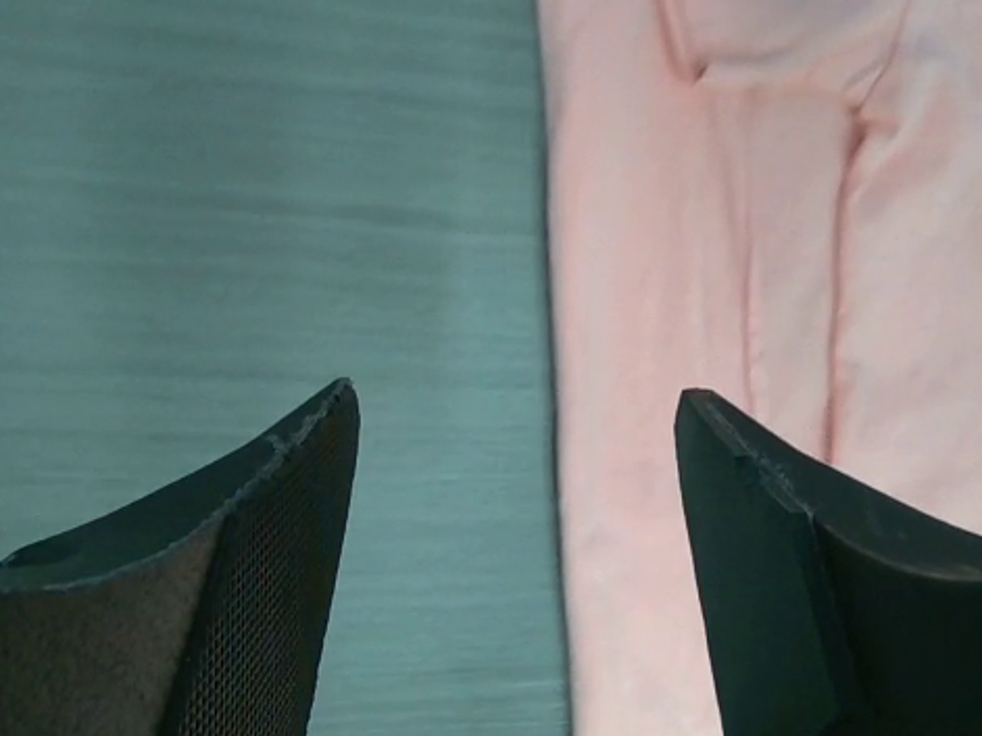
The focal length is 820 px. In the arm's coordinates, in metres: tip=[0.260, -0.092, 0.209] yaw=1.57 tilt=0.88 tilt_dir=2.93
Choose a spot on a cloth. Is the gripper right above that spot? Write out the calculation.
Cloth: at (787, 99)
Spot straight below the gripper: (412, 336)
Error right in the image: about 0.168 m
Error up in the image: about 0.105 m
Image right, in the arm's axes = (cos(yaw), sin(yaw)) = (cos(1.57), sin(1.57)) = (0.001, 1.000)
Image up, in the arm's axes = (-sin(yaw), cos(yaw)) = (-1.000, 0.001)
Move = error right * image right + error up * image up = 0.168 * (0.001, 1.000) + 0.105 * (-1.000, 0.001) = (-0.105, 0.168) m
New position = tip + move = (0.260, -0.092) + (-0.105, 0.168) = (0.155, 0.076) m
Length of the move = sqrt((-0.105)^2 + 0.168^2) = 0.198 m
Lined up (within 0.02 m)? 0.198 >= 0.02, so no
